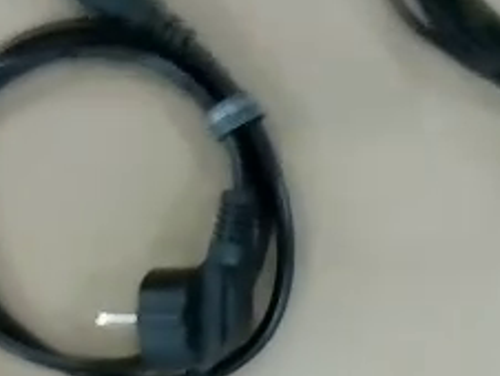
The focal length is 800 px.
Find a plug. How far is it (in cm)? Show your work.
Pixel: (191, 317)
Edge pixels: (142, 356), (259, 241)
Apparent size = √((259 - 142)² + (356 - 241)²) = 164 px
True size ≈ 5.8 cm
Depth = focal length × true size / apparent size = 800 × 5.8 / 164 = 28.3 cm
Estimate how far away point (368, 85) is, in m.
0.302
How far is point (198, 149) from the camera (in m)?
0.301
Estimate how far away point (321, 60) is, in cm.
30.0
